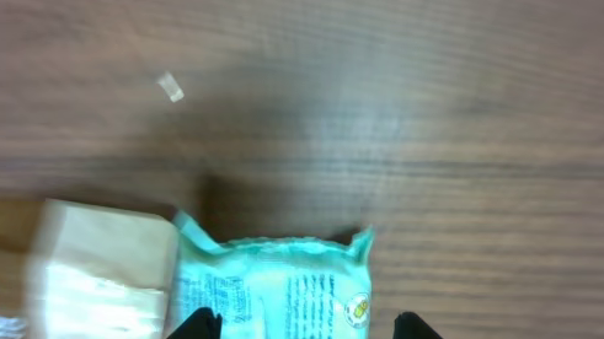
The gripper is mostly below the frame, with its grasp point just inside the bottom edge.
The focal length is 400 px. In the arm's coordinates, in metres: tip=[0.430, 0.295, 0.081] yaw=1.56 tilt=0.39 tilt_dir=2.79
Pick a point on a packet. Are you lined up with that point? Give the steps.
Packet: at (278, 316)
Going straight down, the gripper lands at: (297, 270)
Error right in the image: about -0.007 m
Error up in the image: about -0.018 m
Image right, in the arm's axes = (cos(yaw), sin(yaw)) = (cos(1.56), sin(1.56)) = (0.011, 1.000)
Image up, in the arm's axes = (-sin(yaw), cos(yaw)) = (-1.000, 0.011)
Move = error right * image right + error up * image up = -0.007 * (0.011, 1.000) + (-0.018) * (-1.000, 0.011) = (0.018, -0.007) m
Target = tip + move = (0.430, 0.295) + (0.018, -0.007) = (0.448, 0.288) m
Distance to move = sqrt(0.018^2 + (-0.007)^2) = 0.019 m
Lined up (within 0.02 m)? 0.019 < 0.02, so yes
